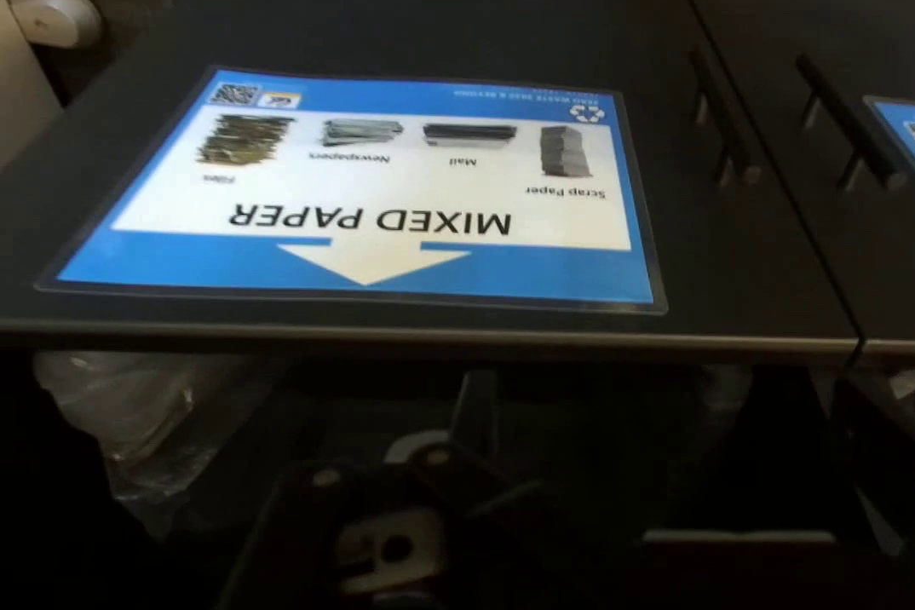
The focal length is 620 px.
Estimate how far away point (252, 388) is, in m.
0.456
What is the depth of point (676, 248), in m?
0.344
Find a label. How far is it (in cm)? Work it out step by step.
Position in the image: (334, 187)
Edge pixels: (134, 179), (641, 199)
Apparent size = sqrt((641 - 134)**2 + (199 - 179)**2) = 507 px
Physical size ~ 29.1 cm
Distance from the camera = focal length * physical size / apparent size = 620 * 29.1 / 507 = 35.6 cm
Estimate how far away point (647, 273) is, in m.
0.327
